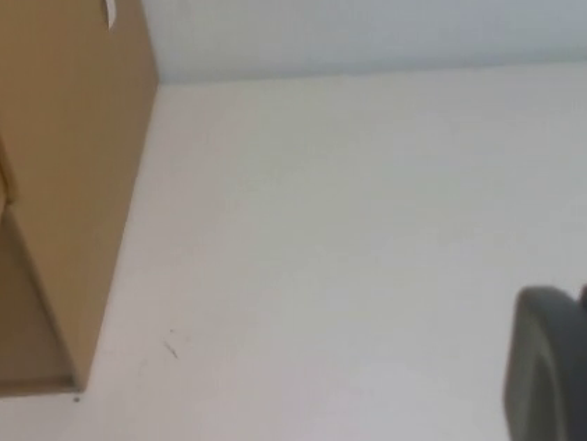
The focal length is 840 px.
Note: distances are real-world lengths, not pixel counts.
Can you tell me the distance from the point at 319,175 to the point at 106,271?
0.181 metres

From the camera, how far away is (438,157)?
0.644 metres

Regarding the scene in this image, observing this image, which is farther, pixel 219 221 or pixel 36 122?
pixel 219 221

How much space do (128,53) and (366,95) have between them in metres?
0.205

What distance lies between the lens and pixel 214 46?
747 mm

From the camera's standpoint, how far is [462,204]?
0.599 m

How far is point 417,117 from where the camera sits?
687 millimetres

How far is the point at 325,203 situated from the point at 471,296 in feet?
0.445

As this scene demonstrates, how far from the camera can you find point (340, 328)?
521 mm

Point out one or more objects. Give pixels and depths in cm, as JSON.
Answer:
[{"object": "sleeve", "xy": [50, 52], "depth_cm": 47.0}]

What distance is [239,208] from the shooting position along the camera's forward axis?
0.623 m

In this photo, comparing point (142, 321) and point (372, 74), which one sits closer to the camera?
point (142, 321)

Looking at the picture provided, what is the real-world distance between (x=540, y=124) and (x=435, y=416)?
289 millimetres

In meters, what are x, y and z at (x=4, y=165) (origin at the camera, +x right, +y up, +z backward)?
(-0.139, 0.027, -0.401)

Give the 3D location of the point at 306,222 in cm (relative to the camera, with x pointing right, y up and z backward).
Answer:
(0.9, -0.2, -60.2)

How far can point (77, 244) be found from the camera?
50.6 cm

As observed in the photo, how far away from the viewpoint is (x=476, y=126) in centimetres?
66.9
